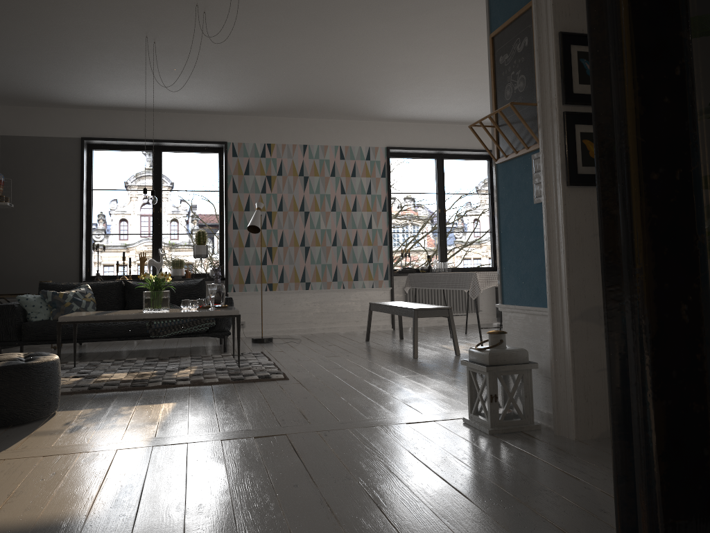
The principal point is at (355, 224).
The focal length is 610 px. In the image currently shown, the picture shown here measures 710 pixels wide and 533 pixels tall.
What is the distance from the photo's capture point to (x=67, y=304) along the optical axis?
20.7ft

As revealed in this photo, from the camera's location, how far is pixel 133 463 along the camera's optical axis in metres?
2.63

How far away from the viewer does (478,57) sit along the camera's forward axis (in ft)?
20.9

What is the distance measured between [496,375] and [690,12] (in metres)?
2.66

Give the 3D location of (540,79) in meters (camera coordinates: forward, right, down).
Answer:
(3.05, 0.92, -0.72)

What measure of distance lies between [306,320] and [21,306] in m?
3.52

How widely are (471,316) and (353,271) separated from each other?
2.06 m

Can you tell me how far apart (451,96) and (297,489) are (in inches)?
246

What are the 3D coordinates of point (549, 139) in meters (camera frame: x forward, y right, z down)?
(3.00, 0.95, -0.41)

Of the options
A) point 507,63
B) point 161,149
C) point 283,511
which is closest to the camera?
point 283,511

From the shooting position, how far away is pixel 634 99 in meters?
0.51

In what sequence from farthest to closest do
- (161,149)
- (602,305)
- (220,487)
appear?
(161,149) → (602,305) → (220,487)

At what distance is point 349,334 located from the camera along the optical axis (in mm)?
8097

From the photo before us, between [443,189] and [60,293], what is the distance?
5.43 meters

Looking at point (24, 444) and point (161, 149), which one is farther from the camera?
point (161, 149)

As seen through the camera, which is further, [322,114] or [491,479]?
[322,114]

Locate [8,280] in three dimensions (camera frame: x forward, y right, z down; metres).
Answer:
(7.51, -4.24, 0.68)

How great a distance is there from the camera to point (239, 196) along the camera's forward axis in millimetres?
8314

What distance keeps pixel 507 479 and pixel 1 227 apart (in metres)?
7.24

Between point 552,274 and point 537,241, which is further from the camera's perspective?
point 537,241

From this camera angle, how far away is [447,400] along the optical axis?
3791 millimetres

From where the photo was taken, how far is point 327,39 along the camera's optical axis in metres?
5.77

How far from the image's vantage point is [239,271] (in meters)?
8.23
